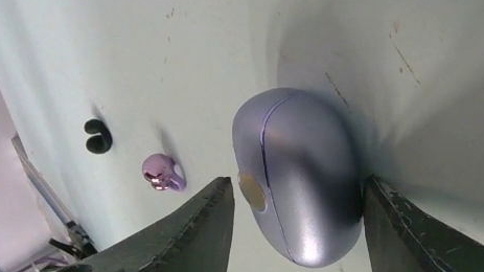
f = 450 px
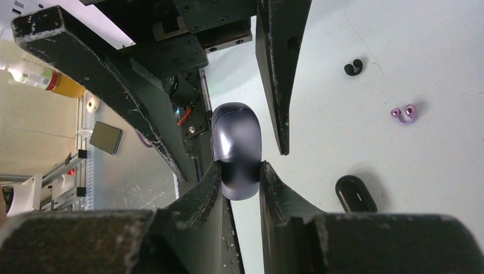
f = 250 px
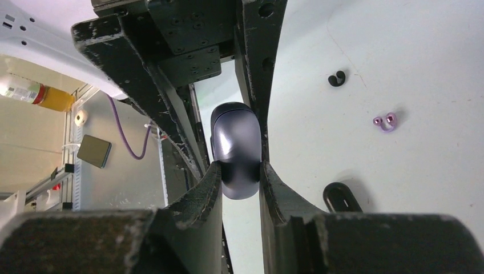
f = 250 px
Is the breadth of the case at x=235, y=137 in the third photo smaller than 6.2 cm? yes
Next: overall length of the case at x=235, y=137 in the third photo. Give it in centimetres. About 5.8 cm, I think.
